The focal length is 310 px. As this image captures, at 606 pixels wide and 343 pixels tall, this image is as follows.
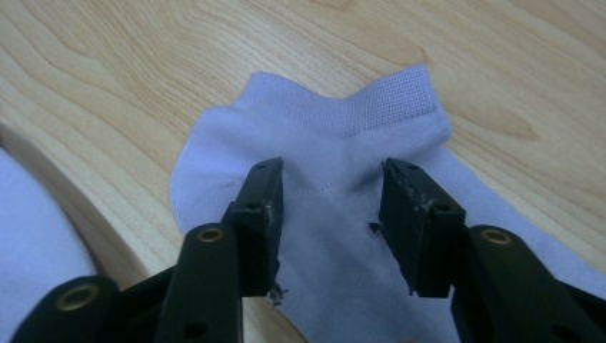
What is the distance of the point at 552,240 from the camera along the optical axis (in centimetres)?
10.8

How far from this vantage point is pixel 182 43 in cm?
13.3

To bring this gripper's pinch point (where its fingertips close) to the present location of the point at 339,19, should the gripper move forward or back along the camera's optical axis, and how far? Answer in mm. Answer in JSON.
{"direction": "forward", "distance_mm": 24}

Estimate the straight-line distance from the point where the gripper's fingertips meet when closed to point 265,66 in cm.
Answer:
5.9

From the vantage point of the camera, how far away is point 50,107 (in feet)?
0.408

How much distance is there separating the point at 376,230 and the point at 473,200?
0.045 metres

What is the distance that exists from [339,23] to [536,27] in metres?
0.086

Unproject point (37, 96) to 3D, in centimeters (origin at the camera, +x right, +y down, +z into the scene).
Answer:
(-10.8, -3.1, 12.6)

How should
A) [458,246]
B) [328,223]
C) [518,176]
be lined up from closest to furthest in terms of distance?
[458,246] → [328,223] → [518,176]

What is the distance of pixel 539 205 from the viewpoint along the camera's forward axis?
113 mm

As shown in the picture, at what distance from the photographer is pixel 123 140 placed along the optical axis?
12.0 centimetres

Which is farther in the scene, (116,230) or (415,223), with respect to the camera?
(116,230)

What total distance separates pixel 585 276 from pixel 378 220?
0.245 ft

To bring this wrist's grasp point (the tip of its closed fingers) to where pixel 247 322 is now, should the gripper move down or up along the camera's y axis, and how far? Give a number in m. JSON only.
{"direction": "down", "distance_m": 0.042}

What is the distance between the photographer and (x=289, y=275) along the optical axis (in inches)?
3.56

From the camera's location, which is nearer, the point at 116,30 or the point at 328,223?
the point at 328,223

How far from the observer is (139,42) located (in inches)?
5.25

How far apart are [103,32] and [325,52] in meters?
0.097

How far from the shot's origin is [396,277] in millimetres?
89

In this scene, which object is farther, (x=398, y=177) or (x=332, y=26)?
(x=332, y=26)

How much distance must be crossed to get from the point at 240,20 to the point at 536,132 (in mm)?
130

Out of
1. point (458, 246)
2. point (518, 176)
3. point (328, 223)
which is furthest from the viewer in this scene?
point (518, 176)

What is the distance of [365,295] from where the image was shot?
0.088 meters

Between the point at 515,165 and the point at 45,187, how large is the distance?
0.173 meters

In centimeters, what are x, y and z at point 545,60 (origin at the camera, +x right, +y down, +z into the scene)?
(10.3, -4.7, 13.0)

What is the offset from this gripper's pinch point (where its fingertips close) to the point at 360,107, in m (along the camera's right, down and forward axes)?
(0.013, -0.030, 0.005)

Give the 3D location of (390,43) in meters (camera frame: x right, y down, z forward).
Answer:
(0.038, -0.055, 0.133)
